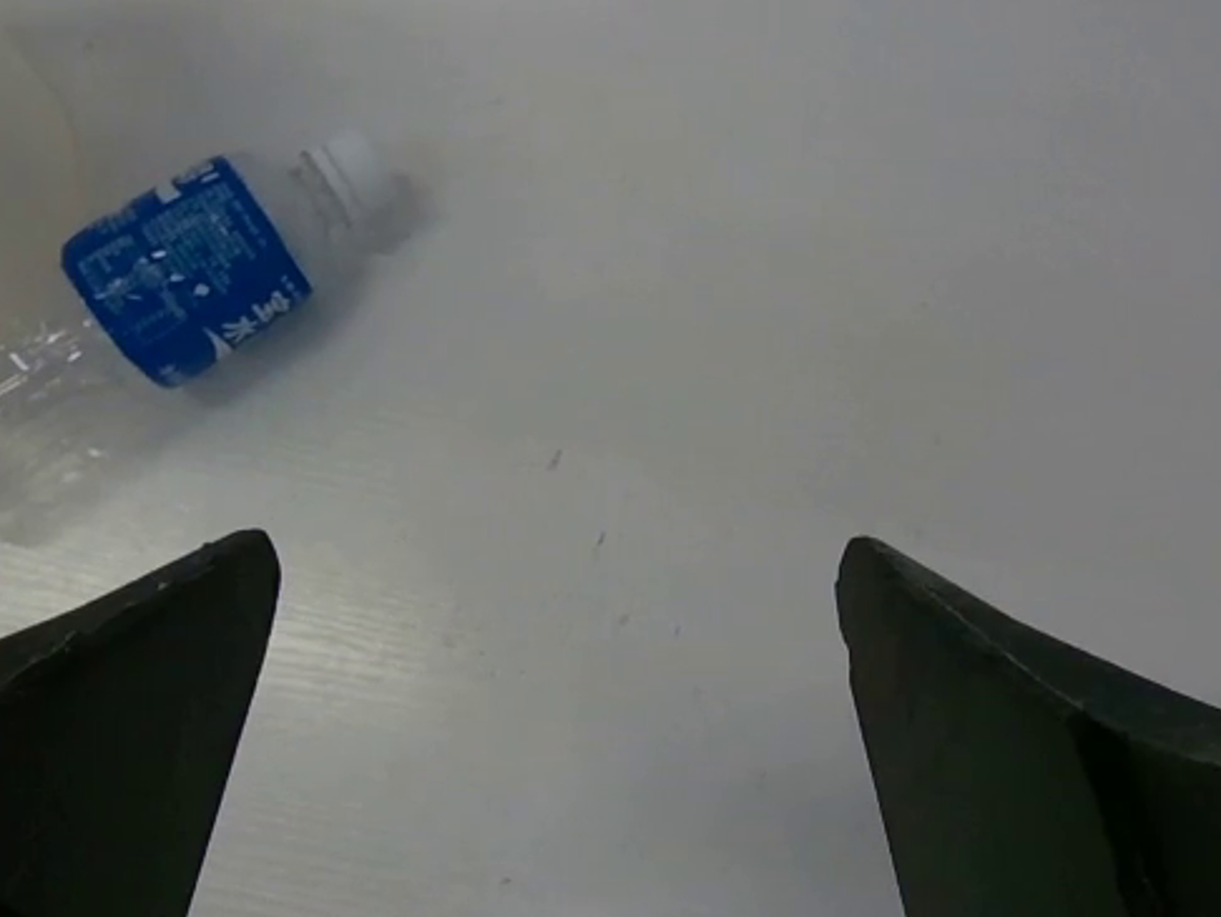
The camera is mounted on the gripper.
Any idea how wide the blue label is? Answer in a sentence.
The real-world width of the blue label is close to 6.7cm.
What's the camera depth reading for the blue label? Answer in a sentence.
From where the picture was taken, the blue label is about 33.8cm away.
